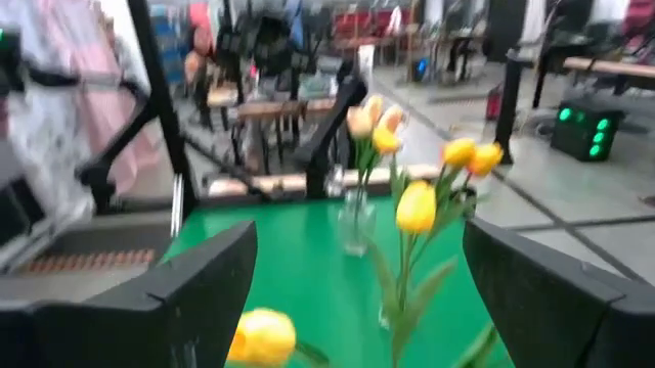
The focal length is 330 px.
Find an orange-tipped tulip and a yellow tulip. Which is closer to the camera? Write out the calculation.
Orange-tipped tulip: at (487, 156), depth ≈ 39.5 cm
Yellow tulip: at (417, 204), depth ≈ 28.9 cm
Compare the depths: 28.9 < 39.5
Closer to the camera: yellow tulip
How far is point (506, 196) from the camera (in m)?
2.523
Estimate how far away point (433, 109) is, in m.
4.717
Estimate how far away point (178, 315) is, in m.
0.064
